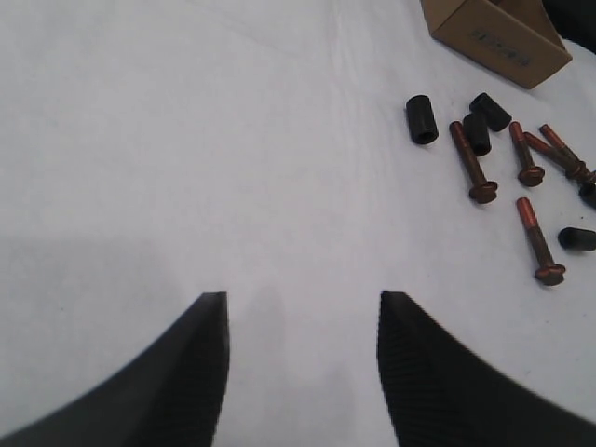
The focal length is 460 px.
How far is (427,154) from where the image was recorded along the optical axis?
12.93 inches

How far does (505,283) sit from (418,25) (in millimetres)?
245

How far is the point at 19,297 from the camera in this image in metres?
0.154

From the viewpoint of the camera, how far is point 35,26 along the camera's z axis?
206 mm

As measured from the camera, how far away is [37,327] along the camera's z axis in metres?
0.152

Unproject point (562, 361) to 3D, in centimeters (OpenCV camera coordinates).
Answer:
(16.7, 10.1, 29.5)

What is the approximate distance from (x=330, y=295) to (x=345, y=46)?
0.652ft

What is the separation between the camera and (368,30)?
36.7cm

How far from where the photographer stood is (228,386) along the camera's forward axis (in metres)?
0.176

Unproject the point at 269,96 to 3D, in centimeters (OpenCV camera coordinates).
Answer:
(-1.7, -6.2, 26.8)

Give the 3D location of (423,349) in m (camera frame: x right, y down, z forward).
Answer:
(0.023, 0.027, 0.087)

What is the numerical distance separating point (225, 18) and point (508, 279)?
0.809 ft

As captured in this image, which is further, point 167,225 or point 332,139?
point 332,139

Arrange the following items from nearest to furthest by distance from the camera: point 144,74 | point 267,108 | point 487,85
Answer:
1. point 144,74
2. point 267,108
3. point 487,85

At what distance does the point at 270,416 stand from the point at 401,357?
10.1 cm

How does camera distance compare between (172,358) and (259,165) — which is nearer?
(172,358)

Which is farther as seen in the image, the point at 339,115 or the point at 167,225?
the point at 339,115

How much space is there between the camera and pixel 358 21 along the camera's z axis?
0.366 m

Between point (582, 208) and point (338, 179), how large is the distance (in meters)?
0.280

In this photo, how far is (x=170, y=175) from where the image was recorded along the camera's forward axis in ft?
0.679

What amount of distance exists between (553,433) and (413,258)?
0.209m

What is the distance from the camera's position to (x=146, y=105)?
0.218 meters

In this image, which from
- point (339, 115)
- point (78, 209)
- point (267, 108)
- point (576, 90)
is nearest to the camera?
point (78, 209)
